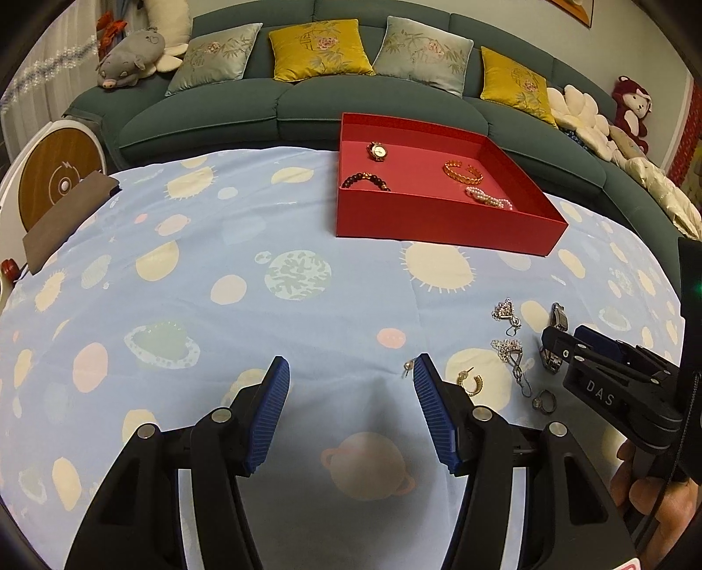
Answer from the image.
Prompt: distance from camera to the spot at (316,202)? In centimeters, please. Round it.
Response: 27 centimeters from the camera.

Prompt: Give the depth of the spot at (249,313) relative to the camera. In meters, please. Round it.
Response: I'd say 0.18 meters.

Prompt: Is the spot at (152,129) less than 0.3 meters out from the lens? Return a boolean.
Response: False

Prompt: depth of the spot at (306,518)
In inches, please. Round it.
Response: It's about 4 inches away.

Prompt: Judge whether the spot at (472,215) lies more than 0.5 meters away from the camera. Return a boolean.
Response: False

